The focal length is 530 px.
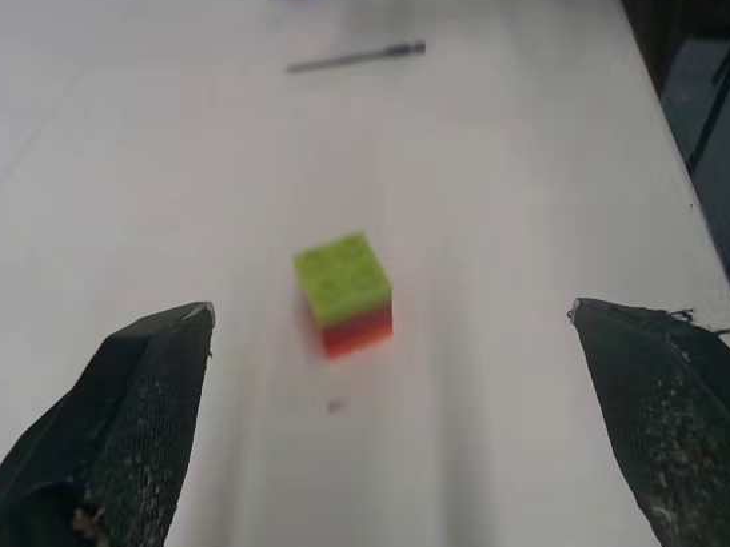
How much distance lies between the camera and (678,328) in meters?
0.077

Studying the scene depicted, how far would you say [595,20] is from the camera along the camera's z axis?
370 millimetres

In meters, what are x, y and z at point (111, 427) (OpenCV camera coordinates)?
(-0.030, 0.018, 0.062)

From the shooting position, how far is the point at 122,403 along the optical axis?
6.5 centimetres

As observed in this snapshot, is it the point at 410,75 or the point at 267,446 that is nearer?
the point at 267,446

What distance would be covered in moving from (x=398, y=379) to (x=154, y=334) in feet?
0.468

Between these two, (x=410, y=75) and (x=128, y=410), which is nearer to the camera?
(x=128, y=410)

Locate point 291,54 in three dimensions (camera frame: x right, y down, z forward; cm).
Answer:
(-5.2, -15.6, 37.2)

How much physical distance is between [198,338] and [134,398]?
2.8 centimetres

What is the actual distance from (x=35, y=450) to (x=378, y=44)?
1.194 ft

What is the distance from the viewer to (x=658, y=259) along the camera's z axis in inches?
9.38

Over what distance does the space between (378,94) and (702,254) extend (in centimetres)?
20.1

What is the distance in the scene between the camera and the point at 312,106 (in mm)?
329

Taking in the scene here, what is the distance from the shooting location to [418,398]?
20.4 centimetres

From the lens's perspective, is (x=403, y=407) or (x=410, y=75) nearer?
(x=403, y=407)

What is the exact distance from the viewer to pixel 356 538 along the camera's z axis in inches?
6.85

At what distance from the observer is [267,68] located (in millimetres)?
363

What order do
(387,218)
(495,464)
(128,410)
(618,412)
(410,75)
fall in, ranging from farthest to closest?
(410,75) > (387,218) > (495,464) > (618,412) > (128,410)

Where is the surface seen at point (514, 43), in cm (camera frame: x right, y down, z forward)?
(10.2, -15.7, 35.9)

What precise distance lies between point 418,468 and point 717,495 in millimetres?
131

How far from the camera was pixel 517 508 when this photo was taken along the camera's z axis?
0.176m

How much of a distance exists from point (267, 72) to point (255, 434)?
0.257 meters

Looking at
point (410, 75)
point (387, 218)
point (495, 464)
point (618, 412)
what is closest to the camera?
point (618, 412)
